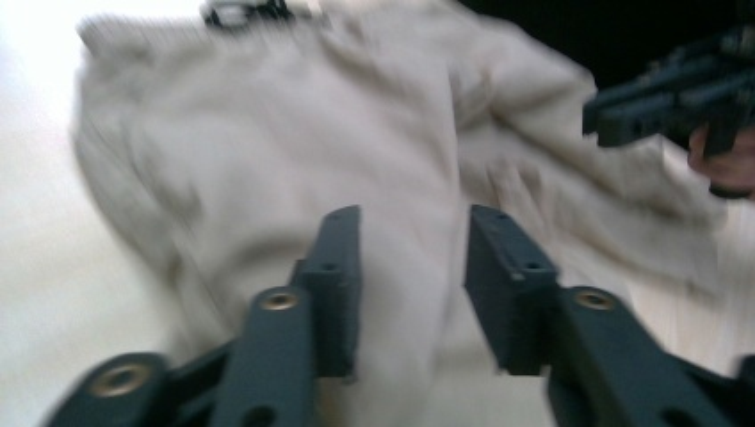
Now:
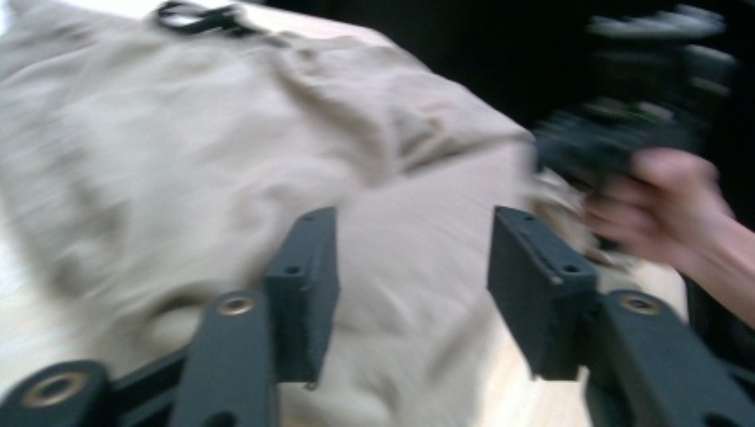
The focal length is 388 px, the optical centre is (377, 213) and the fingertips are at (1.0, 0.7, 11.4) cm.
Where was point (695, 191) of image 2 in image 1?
out of view
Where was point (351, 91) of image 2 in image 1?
[402, 69]
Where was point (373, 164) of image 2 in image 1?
[427, 133]
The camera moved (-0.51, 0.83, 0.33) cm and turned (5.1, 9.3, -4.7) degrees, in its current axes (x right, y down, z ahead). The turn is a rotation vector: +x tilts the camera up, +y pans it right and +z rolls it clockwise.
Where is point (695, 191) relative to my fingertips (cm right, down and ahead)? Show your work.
Match in image 1: out of view, so can't triangulate
Depth by eye ≈ 26.6 cm
Right of the camera ≈ 22.0 cm
Down from the camera ≈ -1.6 cm
From the fingertips = (right, down, depth) − fingertips = (22.0, -1.6, 26.6) − (1.0, 0.7, 11.4) = (21.0, -2.3, 15.2) cm
Between the fingers? no
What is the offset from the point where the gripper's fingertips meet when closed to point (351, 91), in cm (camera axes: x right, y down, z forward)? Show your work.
Match in image 1: (402, 69)
Lens distortion: small, but the point shifts too little to triangulate reliably
Depth by eye ≈ 32.7 cm
Right of the camera = (x − centre x) × depth / focal length = (351 − 377) × 32.7 / 388 = -2.2 cm
Down from the camera = (y − centre y) × depth / focal length = (91 − 213) × 32.7 / 388 = -10.3 cm
From the fingertips = (right, down, depth) − fingertips = (-2.2, -10.3, 32.7) − (1.0, 0.7, 11.4) = (-3.2, -11.0, 21.3) cm
Between the fingers? no
